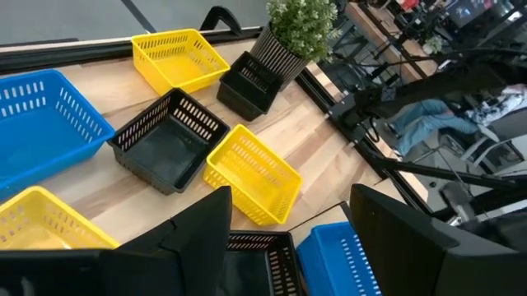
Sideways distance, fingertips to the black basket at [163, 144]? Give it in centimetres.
left: 17.5 cm
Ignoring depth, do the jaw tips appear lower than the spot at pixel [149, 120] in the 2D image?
yes
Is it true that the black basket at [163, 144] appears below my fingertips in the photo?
no
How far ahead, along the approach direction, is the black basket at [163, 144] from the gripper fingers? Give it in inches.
12.0 in
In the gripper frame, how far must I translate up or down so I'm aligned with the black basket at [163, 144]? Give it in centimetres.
down: 8.0 cm
